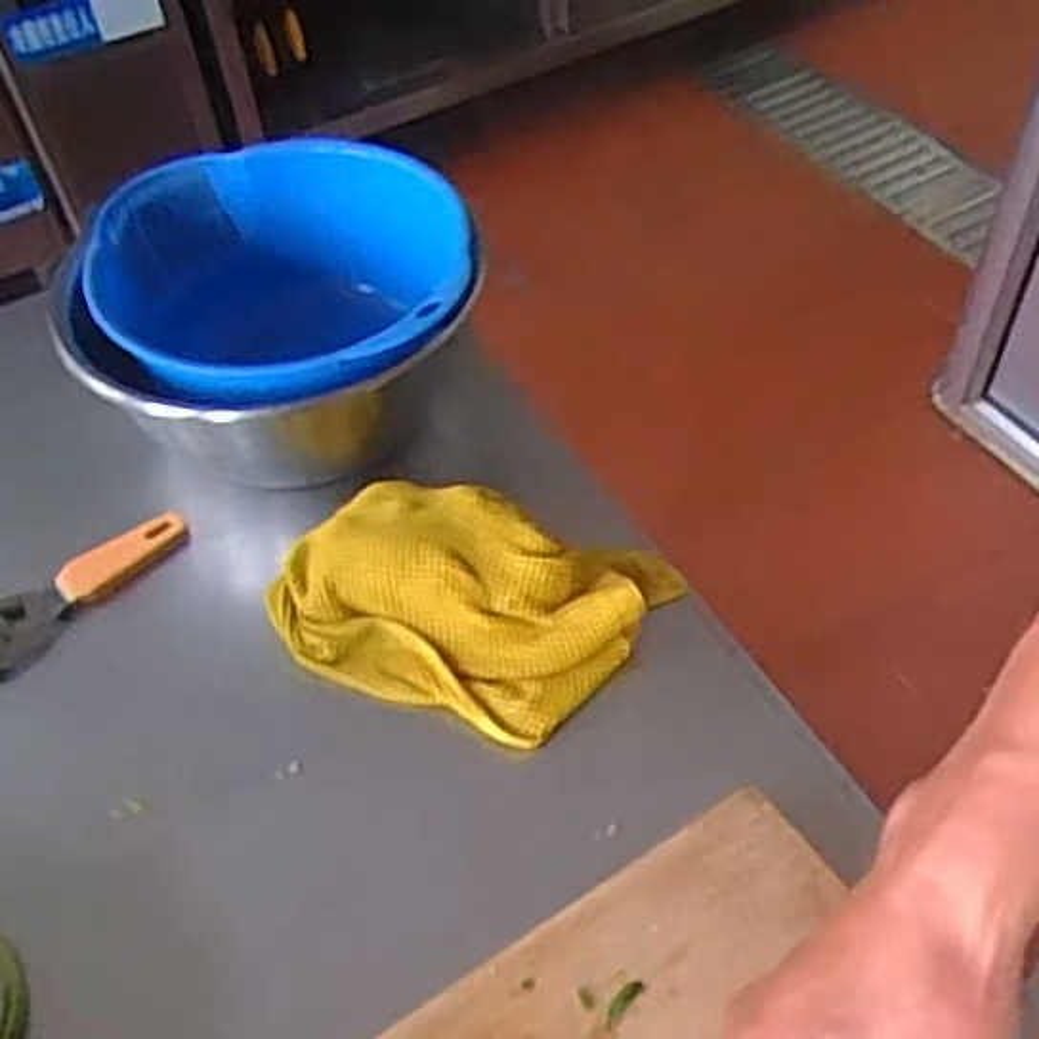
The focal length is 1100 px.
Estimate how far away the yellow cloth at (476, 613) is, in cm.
64.7
